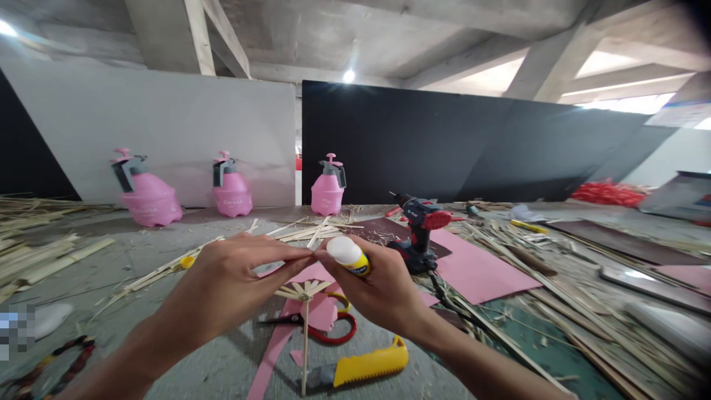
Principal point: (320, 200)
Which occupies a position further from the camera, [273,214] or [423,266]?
[273,214]

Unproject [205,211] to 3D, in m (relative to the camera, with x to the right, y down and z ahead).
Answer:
(-0.476, 0.063, 0.721)

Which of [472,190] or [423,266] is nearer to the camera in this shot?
[423,266]

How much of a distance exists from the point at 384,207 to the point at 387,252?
718 mm

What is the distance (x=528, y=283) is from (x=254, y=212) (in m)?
0.84

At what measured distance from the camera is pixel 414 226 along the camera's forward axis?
39.1 centimetres

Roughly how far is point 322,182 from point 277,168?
20.8 cm

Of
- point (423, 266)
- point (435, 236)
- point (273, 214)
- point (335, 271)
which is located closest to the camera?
point (335, 271)

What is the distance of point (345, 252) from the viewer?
0.13 meters

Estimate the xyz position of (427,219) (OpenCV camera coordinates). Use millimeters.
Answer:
(208, 50, 336)

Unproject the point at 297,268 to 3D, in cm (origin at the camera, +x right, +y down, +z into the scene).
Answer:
(-2.1, 8.7, 16.5)

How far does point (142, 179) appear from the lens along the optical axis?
0.51 m

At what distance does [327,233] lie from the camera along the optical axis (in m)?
0.58

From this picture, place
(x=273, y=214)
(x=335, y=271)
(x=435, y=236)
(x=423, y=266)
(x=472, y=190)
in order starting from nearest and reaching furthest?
1. (x=335, y=271)
2. (x=423, y=266)
3. (x=435, y=236)
4. (x=273, y=214)
5. (x=472, y=190)

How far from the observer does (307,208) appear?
2.570 ft

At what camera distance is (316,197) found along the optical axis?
2.247 feet

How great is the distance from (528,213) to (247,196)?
1.17m

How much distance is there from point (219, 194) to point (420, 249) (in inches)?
25.30

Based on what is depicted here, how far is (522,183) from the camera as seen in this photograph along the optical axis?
91.7 centimetres

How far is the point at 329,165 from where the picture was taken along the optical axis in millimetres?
631

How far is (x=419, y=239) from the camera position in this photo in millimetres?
395

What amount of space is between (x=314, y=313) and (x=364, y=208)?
0.59 metres

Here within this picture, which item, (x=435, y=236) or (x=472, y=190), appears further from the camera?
(x=472, y=190)
